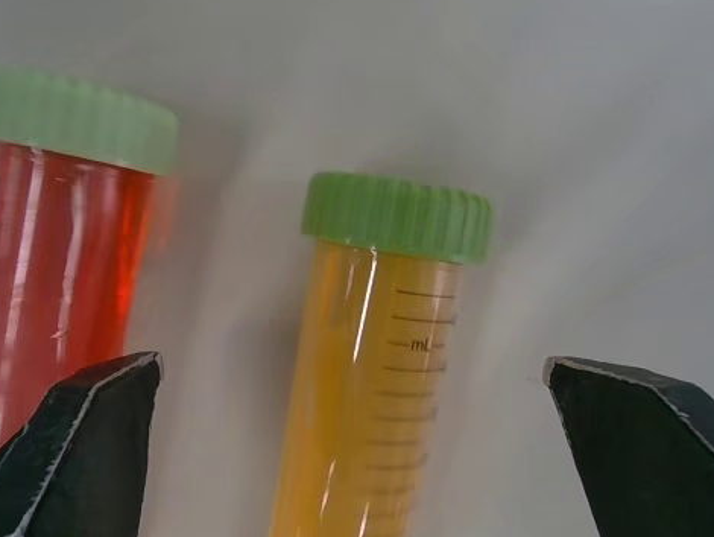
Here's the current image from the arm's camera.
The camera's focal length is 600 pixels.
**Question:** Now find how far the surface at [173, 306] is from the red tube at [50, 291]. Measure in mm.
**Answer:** Approx. 28 millimeters

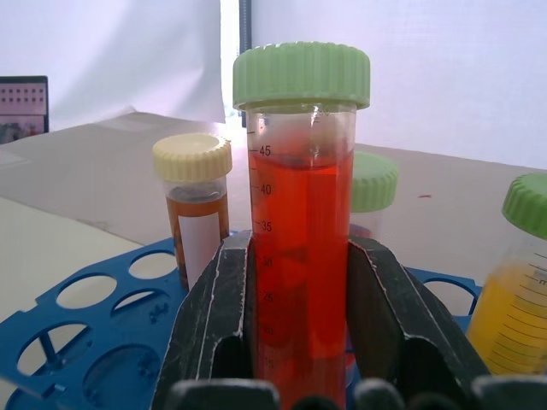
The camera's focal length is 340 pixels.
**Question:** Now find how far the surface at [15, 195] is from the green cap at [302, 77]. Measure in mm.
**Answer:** Approx. 438 millimeters

